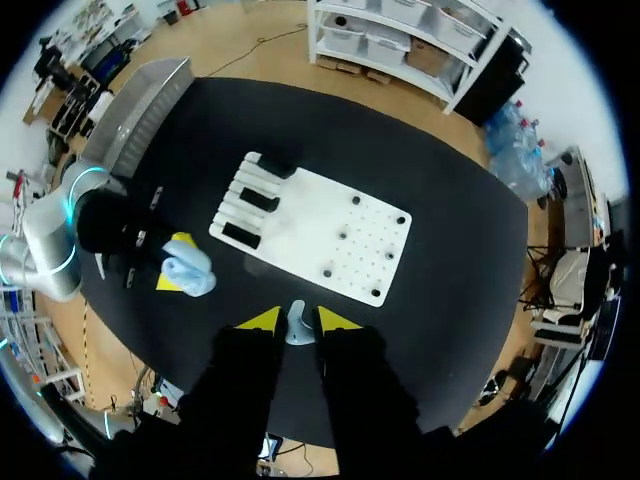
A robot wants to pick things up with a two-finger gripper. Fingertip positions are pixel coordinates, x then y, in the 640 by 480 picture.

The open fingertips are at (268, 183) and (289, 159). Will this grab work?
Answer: Yes

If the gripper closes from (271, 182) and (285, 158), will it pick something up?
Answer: Yes

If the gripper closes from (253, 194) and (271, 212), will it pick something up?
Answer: No

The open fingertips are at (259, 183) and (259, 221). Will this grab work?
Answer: Yes

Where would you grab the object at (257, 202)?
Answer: [[256, 215], [267, 191]]

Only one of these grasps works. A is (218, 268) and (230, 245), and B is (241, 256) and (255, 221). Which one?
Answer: B

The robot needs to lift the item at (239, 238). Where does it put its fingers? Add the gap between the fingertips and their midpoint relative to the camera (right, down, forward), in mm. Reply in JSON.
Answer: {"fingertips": [[240, 250], [251, 225]], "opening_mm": 41, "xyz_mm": [-92, 7, 312]}

